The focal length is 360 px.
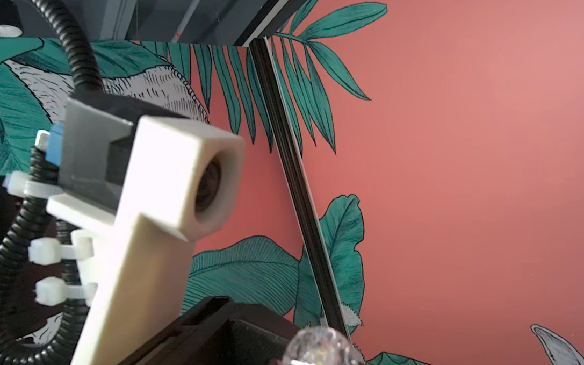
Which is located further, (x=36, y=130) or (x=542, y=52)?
(x=36, y=130)

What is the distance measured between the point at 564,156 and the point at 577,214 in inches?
2.96

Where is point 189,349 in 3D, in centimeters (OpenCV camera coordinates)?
(-3.6, 5.5, 12.3)

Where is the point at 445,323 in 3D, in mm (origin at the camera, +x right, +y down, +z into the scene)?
(293, 252, 646)

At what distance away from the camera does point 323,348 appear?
75mm

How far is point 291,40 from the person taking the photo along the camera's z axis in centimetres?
86.1

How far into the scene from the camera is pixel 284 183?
89.4 centimetres

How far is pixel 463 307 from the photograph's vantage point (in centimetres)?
61.2

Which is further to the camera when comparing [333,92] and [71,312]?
[333,92]

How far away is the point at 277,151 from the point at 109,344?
2.612ft

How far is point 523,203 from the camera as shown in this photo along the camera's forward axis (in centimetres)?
51.8

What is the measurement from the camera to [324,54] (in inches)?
31.07

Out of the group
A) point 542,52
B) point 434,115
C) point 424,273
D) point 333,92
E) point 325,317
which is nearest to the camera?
point 542,52

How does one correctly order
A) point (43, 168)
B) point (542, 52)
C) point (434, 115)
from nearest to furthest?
point (43, 168), point (542, 52), point (434, 115)

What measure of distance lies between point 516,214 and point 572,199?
7.5cm

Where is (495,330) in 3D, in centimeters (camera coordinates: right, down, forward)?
(34.7, 23.5, 56.9)

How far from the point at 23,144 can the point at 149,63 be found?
0.861ft

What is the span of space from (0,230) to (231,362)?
0.102 meters

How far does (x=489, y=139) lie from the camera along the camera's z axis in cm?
54.7

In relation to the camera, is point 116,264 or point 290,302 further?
point 290,302

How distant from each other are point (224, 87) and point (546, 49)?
0.608 m

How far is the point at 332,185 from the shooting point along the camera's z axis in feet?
2.727

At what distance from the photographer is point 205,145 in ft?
0.329
